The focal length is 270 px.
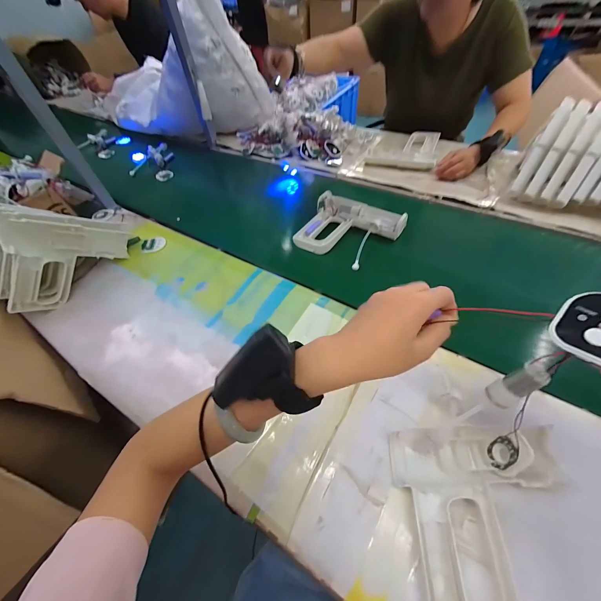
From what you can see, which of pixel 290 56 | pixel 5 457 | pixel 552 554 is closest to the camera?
pixel 552 554

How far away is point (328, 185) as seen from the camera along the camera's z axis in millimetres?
1035

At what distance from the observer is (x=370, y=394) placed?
0.410 meters

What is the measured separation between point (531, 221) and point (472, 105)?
54.7cm

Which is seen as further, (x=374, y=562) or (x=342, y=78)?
(x=342, y=78)

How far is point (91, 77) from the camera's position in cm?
117.5

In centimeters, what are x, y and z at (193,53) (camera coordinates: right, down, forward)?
(-32.6, -75.2, 81.7)

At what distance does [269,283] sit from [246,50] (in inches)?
34.73

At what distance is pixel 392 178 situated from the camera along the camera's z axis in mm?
794

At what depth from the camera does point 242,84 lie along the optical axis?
909 millimetres

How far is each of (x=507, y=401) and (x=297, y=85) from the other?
54.70 inches

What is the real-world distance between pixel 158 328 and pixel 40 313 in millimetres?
277

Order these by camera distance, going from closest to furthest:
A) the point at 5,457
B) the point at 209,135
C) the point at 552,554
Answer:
the point at 552,554
the point at 5,457
the point at 209,135

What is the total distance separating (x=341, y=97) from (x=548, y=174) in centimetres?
101.1

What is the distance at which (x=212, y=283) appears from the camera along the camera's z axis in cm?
56.7

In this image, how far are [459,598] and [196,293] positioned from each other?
0.566 meters

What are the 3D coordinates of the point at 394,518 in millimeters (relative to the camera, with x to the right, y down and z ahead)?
(114, 263, 323)

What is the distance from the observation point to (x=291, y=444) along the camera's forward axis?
384 millimetres

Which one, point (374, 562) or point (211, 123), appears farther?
point (211, 123)

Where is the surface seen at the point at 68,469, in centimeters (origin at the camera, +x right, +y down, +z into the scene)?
(-42.0, 30.6, 48.6)

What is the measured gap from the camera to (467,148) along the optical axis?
2.477ft

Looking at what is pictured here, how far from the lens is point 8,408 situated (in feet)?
1.232
